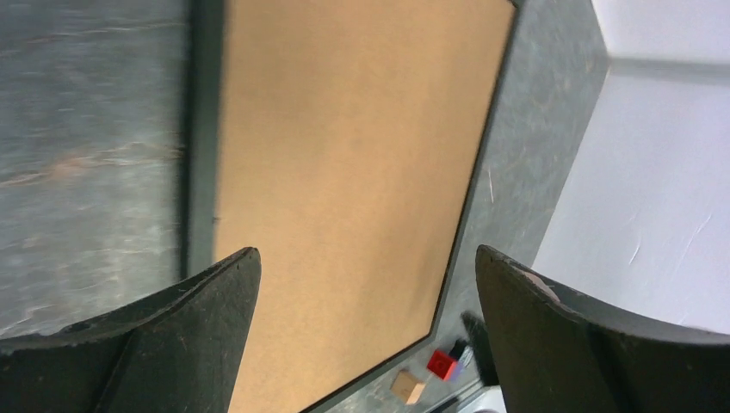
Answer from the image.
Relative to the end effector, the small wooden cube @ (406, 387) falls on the right.
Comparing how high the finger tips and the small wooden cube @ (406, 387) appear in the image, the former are higher.
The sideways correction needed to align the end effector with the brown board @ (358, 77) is 6 millimetres to the left.
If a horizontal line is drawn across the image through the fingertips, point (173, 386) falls below it.
